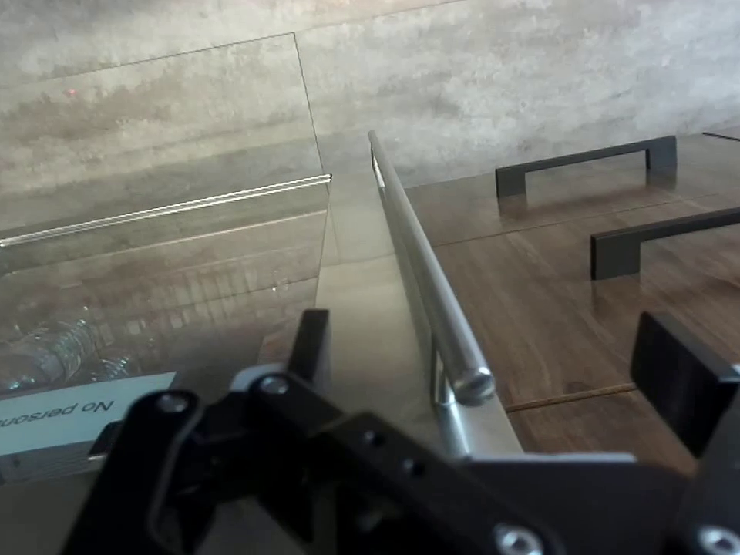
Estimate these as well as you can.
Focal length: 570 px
Between the point at 162,479 and the point at 163,208, which is further from where the shot was taken? Answer: That would be the point at 163,208.
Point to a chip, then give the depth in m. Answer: I can't answer that: there isn't a chip in the photo.
Is a bar handle visible? Answer: Yes
